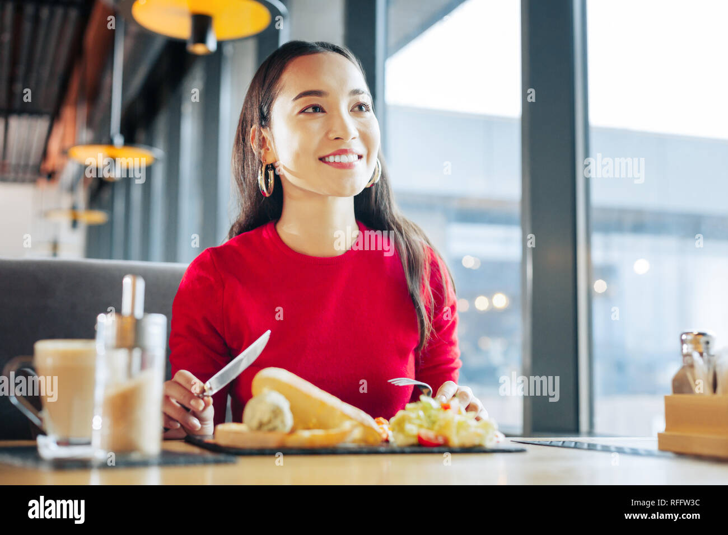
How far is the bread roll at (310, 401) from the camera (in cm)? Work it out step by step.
Endpoints: (256, 374), (381, 441)
Real span ≈ 17.8 cm
Apparent span = sqrt((381 - 256)^2 + (441 - 374)^2) = 142 px
Focal length ≈ 740 px
Distance from the camera = focal length * real span / apparent span = 740 * 17.8 / 142 = 92.8 cm
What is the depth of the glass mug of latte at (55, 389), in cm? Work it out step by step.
Endpoints: (52, 339), (52, 460)
Real span ≈ 12.4 cm
Apparent span = 460 - 339 = 121 px
Distance from the camera = focal length * real span / apparent span = 740 * 12.4 / 121 = 75.8 cm
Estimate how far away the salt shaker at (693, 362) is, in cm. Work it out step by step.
Endpoints: (692, 331), (692, 394)
Real span ≈ 8.5 cm
Apparent span = 394 - 331 = 63 px
Distance from the camera = focal length * real span / apparent span = 740 * 8.5 / 63 = 99.8 cm
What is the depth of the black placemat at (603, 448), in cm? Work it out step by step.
Endpoints: (512, 439), (674, 456)
Real span ≈ 21.9 cm
Apparent span = sqrt((674 - 512)^2 + (456 - 439)^2) = 163 px
Distance from the camera = focal length * real span / apparent span = 740 * 21.9 / 163 = 99.4 cm
